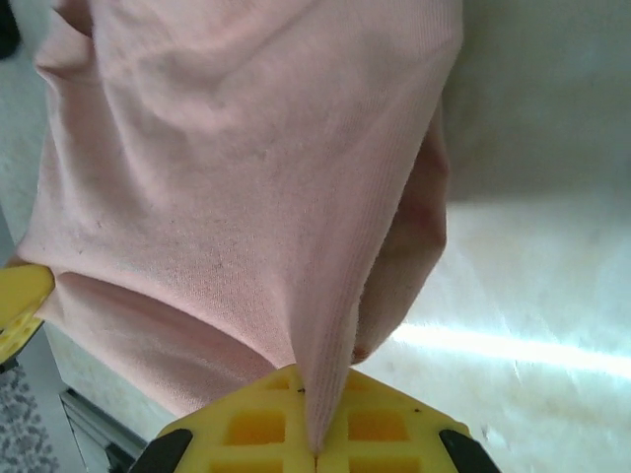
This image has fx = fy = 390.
[request] Pixel x=255, y=30 and pixel x=509, y=19: distance, in millimeters?
[reply] 91 millimetres.
[request] Estimate depth: pixel x=429, y=288. Answer in millimeters.
[reply] 147 millimetres.
[request] Find the depth of pixel x=557, y=426. Answer in millimeters.
[reply] 130 millimetres.
